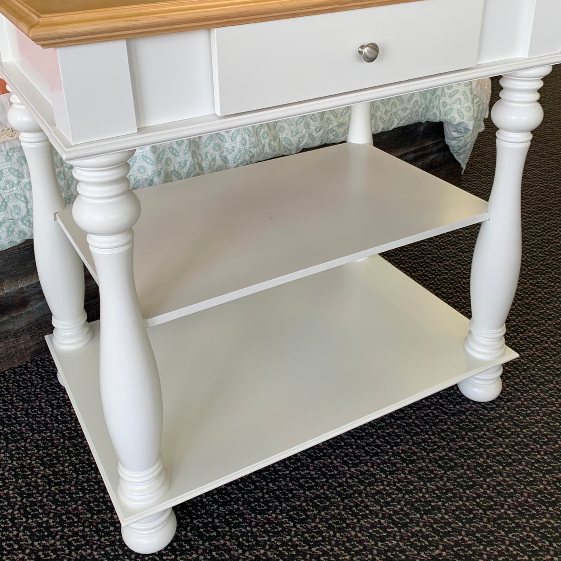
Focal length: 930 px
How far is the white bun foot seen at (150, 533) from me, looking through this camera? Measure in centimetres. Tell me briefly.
The camera sees the white bun foot seen at (150, 533) at a depth of 149.4 centimetres.
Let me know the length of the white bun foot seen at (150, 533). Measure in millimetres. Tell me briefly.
Lengthwise, the white bun foot seen at (150, 533) comes in at around 89 millimetres.
